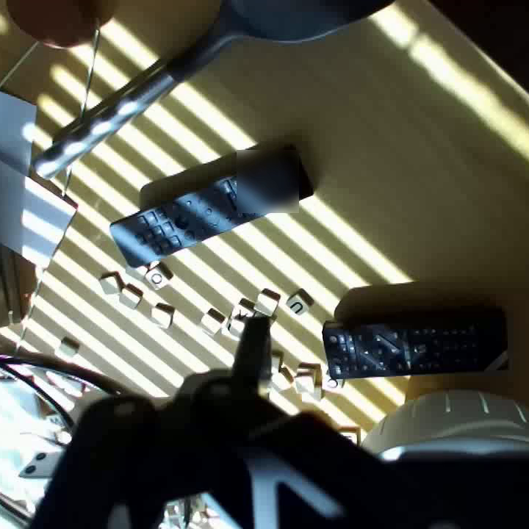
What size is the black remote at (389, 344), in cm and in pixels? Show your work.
True size ≈ 15.7 cm
Edges: (325, 348), (506, 337)
Size in the image = √((506 - 325)² + (348 - 337)²) = 181 px
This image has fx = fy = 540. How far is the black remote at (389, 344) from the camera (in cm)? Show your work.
Depth = focal length × true size / size in the image = 540 × 15.7 / 181 = 46.8 cm
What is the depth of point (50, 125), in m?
0.483
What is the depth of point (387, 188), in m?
0.452
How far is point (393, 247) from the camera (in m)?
0.471
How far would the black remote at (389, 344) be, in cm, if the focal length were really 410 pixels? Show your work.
Depth = focal length × true size / size in the image = 410 × 15.7 / 181 = 35.6 cm
